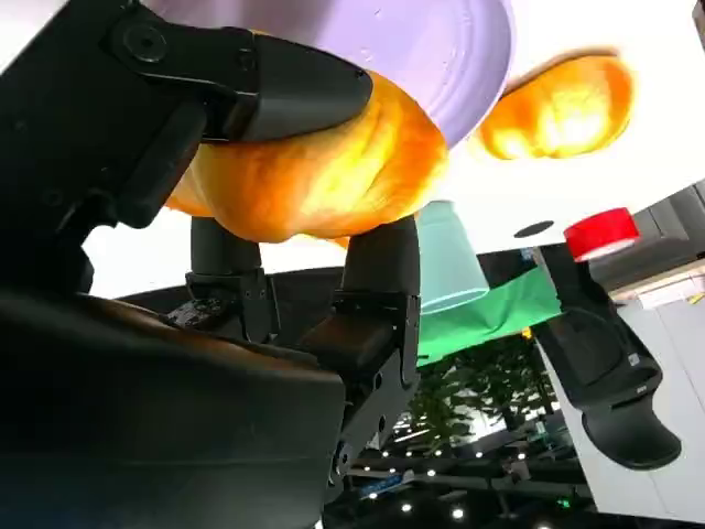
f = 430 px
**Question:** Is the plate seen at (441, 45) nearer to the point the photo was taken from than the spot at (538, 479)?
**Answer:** yes

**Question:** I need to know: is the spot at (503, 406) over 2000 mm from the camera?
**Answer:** yes

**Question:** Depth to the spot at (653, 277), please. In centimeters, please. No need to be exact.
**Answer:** ~137 cm

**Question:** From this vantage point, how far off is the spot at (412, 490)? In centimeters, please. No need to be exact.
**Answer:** ~435 cm

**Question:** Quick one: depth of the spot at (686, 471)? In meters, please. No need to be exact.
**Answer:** ~1.52 m

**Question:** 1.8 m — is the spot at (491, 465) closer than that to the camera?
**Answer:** no

